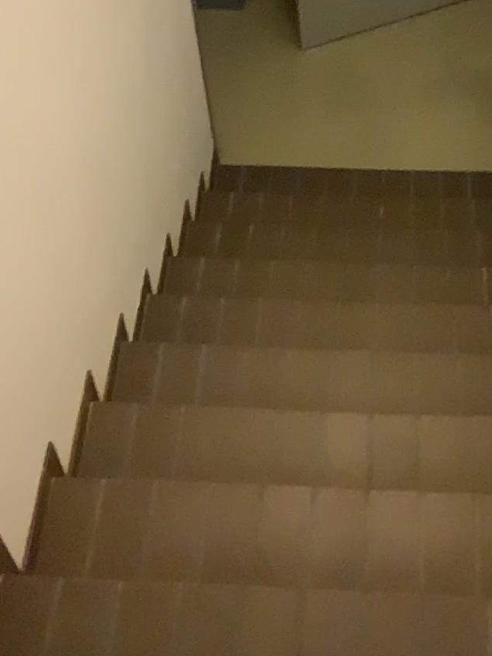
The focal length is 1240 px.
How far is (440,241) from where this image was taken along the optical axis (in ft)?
13.0

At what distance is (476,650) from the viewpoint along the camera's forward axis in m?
2.16

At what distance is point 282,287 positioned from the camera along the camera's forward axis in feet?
11.9

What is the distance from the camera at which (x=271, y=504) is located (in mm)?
2579

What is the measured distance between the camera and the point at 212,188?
177 inches

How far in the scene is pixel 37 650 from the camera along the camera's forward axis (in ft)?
7.08

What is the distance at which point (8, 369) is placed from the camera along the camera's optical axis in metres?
2.28

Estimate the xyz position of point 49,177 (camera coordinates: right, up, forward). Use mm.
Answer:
(-392, 302, 2482)

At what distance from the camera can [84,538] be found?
245 cm

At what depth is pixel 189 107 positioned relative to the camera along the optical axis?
4.23 m
